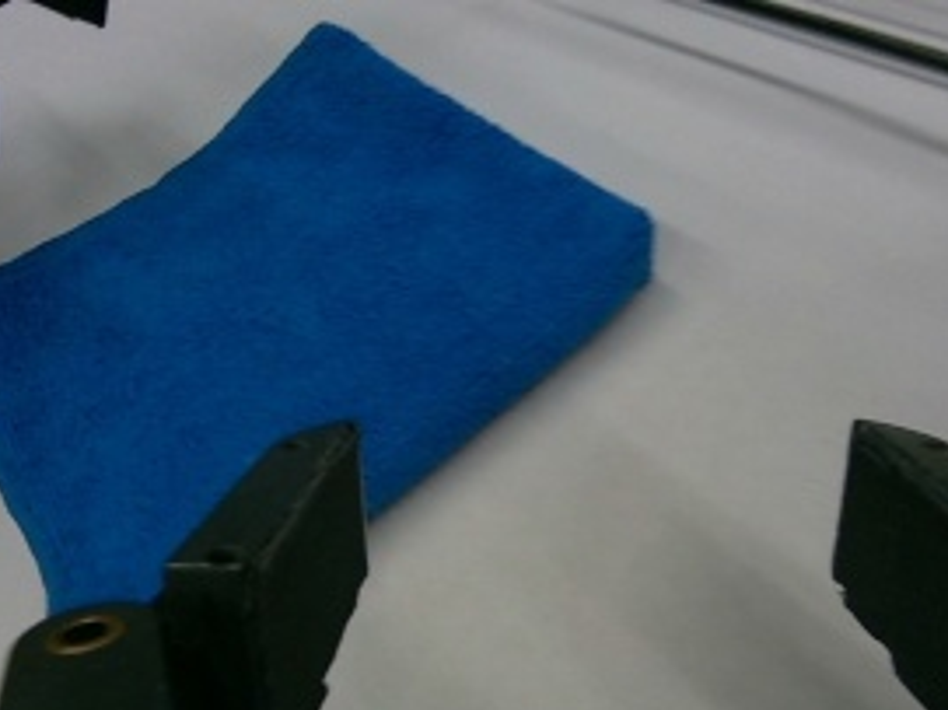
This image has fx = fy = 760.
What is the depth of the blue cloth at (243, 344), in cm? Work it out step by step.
Physical size ≈ 15.5 cm
Edges: (12, 510), (524, 144)
Size in the image = √((524 - 12)² + (510 - 144)²) = 629 px
Depth = focal length × physical size / size in the image = 760 × 15.5 / 629 = 18.7 cm
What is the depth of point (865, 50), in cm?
21.5
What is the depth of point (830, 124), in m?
0.20
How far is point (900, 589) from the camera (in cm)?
8.5
